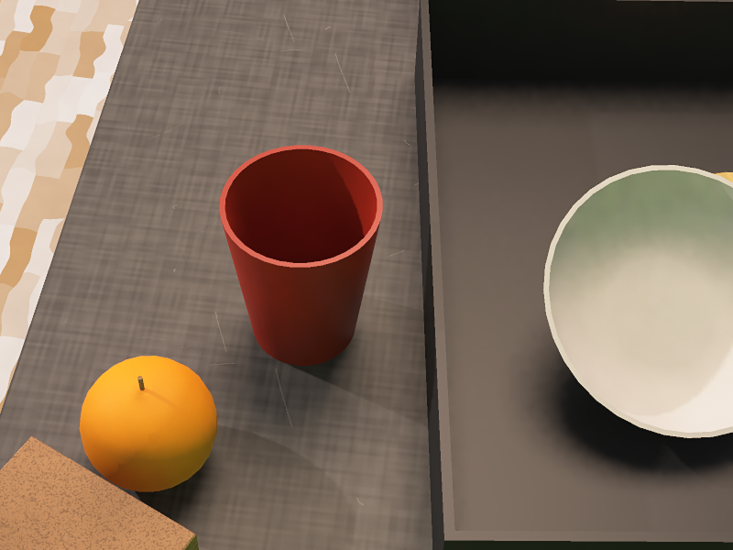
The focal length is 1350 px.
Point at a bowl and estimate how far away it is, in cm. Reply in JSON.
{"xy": [649, 298], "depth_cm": 78.8}
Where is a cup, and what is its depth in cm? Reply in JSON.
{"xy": [301, 226], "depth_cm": 79.2}
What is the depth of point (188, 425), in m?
0.698
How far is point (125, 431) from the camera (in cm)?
69.0
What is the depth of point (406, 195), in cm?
87.7
